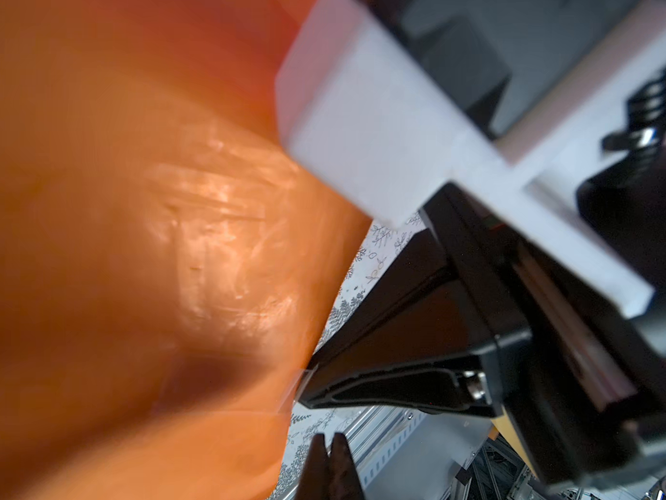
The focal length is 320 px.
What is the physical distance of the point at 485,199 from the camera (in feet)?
0.186

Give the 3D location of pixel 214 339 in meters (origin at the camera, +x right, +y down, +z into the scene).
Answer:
(-0.031, 0.022, 0.083)

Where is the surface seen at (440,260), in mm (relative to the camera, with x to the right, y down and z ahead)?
(34, 3, 103)

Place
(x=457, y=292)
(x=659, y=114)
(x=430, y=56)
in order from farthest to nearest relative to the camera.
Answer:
(x=457, y=292) → (x=659, y=114) → (x=430, y=56)

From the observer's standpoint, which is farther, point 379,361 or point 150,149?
point 379,361

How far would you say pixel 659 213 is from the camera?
0.287 ft

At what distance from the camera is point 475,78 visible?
4.5 centimetres

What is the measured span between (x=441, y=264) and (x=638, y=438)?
0.056 m

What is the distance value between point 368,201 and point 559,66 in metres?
0.031

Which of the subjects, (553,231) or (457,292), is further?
(457,292)

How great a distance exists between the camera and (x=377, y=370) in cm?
10.4

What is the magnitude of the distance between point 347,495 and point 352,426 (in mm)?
289

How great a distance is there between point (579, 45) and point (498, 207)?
0.023 m

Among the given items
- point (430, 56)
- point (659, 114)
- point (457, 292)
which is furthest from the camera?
point (457, 292)

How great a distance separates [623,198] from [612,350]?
0.143 ft

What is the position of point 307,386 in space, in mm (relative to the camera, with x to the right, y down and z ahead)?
(-10, 50, 124)

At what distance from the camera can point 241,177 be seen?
6.3 centimetres

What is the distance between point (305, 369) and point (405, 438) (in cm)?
38.8

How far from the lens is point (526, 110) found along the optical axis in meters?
0.049

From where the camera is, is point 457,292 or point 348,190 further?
point 457,292

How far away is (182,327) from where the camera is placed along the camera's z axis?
2.95 inches

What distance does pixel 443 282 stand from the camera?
0.339 ft

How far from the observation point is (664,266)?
3.32 inches
